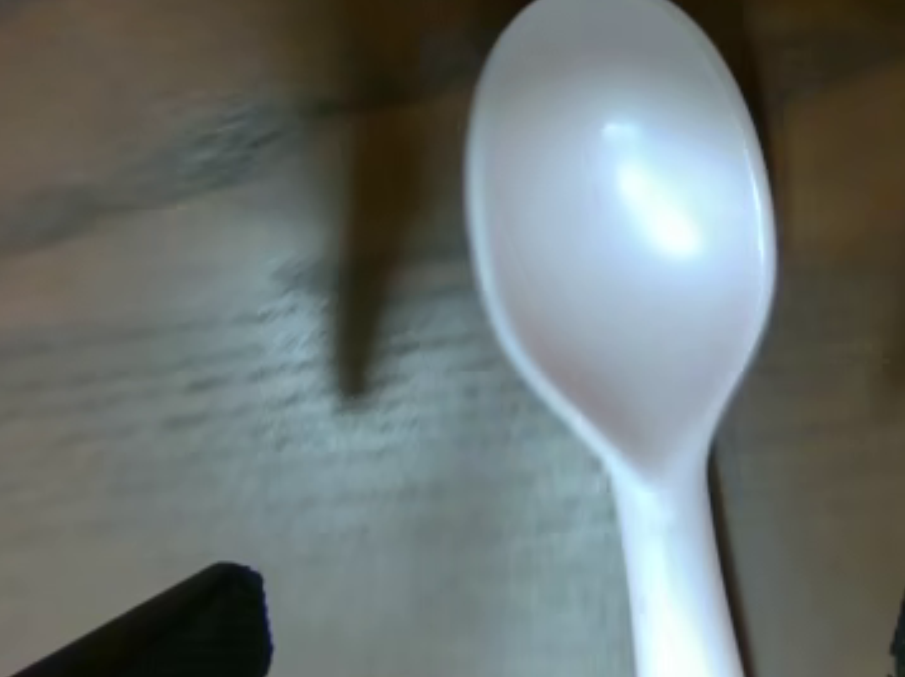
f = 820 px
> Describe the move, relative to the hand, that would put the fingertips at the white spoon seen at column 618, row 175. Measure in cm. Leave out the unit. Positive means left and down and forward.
[-0.5, -5.1, +1.2]
